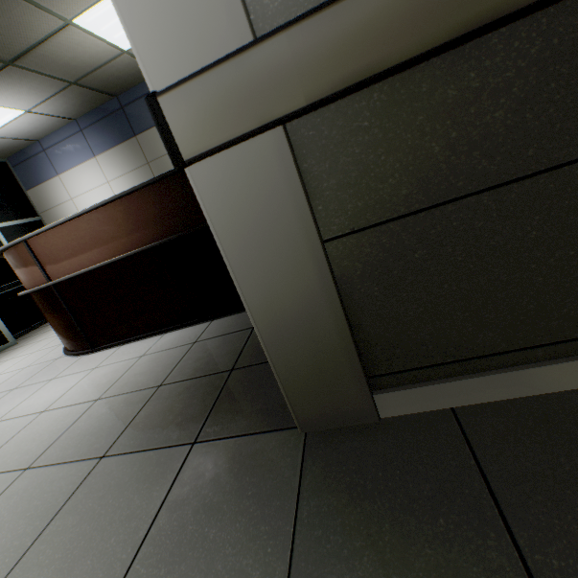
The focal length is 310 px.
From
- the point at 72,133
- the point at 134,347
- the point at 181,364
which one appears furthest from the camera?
the point at 72,133

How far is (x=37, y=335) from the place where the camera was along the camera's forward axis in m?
5.08

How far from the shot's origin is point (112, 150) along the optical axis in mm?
5868

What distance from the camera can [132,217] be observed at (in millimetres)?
2414

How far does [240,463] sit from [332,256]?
0.80 meters

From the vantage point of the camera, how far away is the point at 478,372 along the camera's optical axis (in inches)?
38.2

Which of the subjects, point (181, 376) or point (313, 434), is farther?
point (181, 376)

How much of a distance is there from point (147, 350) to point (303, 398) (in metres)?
1.92

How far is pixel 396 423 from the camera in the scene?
3.36 ft

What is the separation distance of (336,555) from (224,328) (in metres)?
1.78

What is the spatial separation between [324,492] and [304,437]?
0.22 meters

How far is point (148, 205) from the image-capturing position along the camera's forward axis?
236 centimetres

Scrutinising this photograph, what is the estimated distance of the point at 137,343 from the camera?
2790mm

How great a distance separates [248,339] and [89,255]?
1678mm

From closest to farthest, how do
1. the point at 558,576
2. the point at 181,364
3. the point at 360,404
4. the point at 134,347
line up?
the point at 558,576 → the point at 360,404 → the point at 181,364 → the point at 134,347

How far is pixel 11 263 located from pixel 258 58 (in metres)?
3.39

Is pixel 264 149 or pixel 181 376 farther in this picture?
pixel 181 376

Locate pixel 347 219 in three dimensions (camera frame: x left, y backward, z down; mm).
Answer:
(-161, -854, -194)

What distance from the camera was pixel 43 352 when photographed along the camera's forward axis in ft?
12.5

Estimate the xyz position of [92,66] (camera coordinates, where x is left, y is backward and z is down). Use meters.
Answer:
(2.82, -4.34, -3.19)

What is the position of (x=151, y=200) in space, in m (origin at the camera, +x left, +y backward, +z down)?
(1.06, -2.34, -0.68)

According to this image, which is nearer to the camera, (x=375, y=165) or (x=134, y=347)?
(x=375, y=165)

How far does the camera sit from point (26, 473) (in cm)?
149
